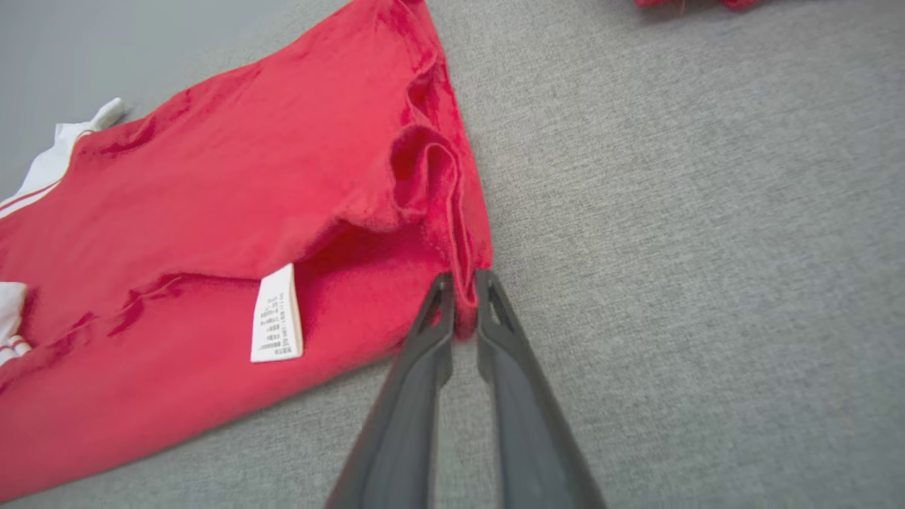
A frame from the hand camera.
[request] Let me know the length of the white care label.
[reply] About 35 mm
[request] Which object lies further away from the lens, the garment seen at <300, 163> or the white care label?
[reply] The garment
